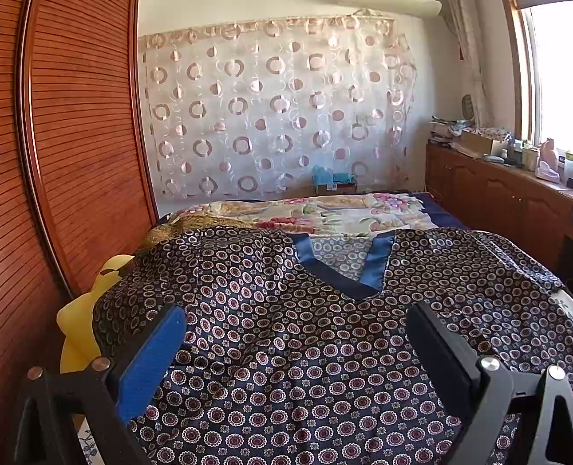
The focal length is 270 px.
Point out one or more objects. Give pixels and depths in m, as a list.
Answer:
- patterned shirt (302, 360): 0.245 m
- bed (346, 213): 1.242 m

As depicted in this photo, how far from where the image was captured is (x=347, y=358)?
24.1 centimetres

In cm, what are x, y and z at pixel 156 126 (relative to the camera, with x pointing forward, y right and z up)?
(181.8, -99.7, 81.2)

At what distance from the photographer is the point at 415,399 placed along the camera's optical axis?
18.5 centimetres

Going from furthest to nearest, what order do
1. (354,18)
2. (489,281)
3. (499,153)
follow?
(354,18), (499,153), (489,281)

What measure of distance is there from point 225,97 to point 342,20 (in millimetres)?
1053

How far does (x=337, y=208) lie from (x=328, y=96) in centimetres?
98.6

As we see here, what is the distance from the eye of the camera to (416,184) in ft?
6.711

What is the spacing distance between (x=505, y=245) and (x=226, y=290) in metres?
0.479

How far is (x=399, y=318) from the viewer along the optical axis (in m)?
0.282

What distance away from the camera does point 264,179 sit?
2.031 metres

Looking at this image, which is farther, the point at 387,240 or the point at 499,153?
the point at 499,153

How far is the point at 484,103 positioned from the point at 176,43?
7.610ft

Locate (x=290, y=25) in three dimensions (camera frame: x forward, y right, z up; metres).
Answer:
(1.553, 0.012, 1.492)

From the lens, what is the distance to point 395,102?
1.776 meters

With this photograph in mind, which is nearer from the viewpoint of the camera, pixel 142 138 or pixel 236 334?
pixel 236 334

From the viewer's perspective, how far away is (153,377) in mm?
78

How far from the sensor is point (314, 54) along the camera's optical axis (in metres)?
1.652
